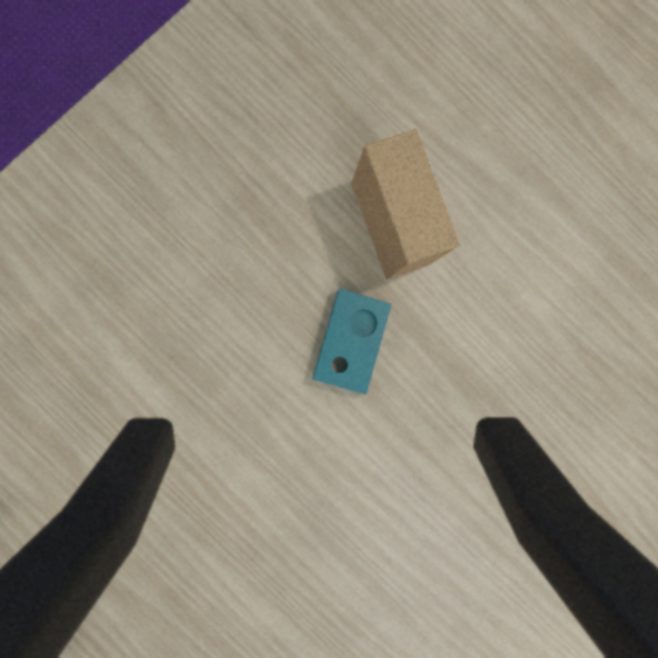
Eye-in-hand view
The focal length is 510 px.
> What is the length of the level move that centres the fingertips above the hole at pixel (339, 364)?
0.03 m
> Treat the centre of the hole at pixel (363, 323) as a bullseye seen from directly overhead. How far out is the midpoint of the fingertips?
0.06 m
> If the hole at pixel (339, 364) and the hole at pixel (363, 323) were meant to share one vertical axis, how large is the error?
0.03 m
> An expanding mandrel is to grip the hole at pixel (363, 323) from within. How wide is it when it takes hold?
0.02 m
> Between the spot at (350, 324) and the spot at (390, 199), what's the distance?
0.09 m
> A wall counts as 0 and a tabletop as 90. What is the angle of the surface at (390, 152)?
90°
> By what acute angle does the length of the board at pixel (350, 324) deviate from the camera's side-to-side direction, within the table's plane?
74°
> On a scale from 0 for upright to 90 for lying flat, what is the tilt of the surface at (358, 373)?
90°
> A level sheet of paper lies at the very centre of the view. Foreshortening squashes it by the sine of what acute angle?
85°
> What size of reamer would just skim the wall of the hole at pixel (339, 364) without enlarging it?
0.01 m
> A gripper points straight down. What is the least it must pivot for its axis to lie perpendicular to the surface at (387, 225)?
89°
